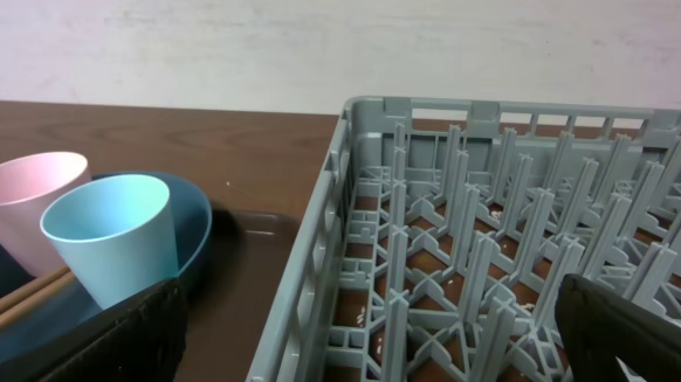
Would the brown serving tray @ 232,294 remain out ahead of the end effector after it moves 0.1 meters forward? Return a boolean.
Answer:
True
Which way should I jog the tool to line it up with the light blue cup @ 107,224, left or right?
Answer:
Left.
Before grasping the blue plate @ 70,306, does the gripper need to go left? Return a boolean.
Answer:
True
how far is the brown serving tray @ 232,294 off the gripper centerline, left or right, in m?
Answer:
Left 0.105 meters.
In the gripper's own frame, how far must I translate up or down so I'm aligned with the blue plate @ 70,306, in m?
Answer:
Down 0.141 meters.
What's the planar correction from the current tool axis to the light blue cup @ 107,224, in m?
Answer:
Left 0.194 meters; down 0.085 meters.
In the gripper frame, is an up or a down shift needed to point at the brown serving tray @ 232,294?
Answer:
Down.
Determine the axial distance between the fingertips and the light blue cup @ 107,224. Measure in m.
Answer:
0.168 meters.
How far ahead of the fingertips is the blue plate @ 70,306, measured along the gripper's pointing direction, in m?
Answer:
0.142 meters.
